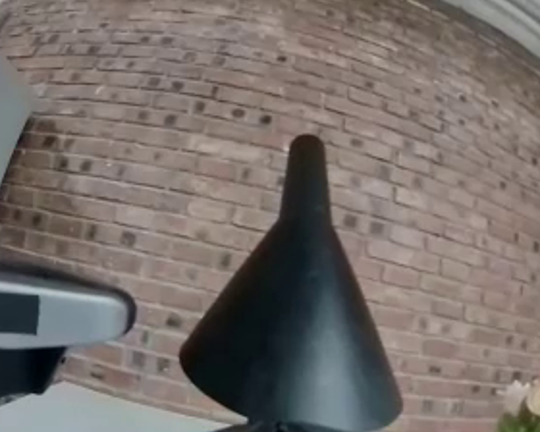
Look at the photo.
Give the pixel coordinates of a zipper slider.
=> I can't spot any zipper slider.
Please tell me the depth of the spot at [350, 400] as seen from the camera. A rough figure will do. Reply in plain English.
=> 13 cm.
What's the spatial distance between the spot at [60, 261] and the spot at [274, 58]? A rough figure will do. Reply in plain English.
=> About 87 cm.
